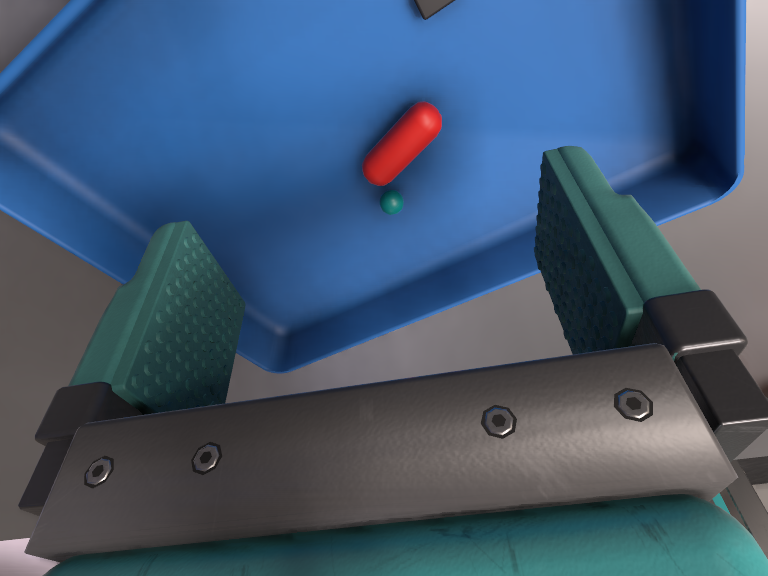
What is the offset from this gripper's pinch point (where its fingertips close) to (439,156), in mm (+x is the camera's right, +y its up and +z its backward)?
(25, 36, -42)

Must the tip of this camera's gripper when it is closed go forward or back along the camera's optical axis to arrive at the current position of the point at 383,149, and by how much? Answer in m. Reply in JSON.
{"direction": "forward", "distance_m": 0.026}

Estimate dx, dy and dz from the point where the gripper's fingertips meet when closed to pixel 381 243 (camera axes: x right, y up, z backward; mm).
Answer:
(2, 6, -75)

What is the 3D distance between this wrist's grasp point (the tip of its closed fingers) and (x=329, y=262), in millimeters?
85

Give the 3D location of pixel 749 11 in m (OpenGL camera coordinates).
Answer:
(0.117, 0.088, -0.141)

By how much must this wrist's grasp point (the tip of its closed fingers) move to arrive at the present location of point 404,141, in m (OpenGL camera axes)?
(0.010, 0.036, -0.021)

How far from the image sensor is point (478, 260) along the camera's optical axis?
0.204 m

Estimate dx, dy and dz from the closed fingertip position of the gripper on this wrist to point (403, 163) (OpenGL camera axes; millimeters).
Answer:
(10, 30, -28)

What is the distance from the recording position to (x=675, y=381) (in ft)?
0.197

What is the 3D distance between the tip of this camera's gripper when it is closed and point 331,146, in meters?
0.055

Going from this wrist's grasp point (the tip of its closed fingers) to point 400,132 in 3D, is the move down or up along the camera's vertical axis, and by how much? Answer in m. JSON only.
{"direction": "up", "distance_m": 0.038}

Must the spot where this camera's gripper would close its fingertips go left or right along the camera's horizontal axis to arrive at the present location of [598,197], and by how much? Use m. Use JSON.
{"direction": "right", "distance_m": 0.049}

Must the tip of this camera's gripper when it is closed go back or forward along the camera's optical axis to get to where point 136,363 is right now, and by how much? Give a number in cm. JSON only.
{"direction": "back", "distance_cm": 3.8}

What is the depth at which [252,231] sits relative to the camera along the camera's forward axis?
19.6 centimetres

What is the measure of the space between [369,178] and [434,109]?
3.3 centimetres

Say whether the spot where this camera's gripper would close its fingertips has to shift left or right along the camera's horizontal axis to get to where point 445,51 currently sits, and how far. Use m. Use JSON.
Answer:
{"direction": "right", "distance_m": 0.023}

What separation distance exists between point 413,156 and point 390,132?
1.1cm

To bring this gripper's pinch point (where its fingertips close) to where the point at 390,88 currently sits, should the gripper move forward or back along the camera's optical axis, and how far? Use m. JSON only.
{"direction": "forward", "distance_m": 0.021}

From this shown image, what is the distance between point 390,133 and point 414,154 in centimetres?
1.1

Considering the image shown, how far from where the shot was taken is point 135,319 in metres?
0.099
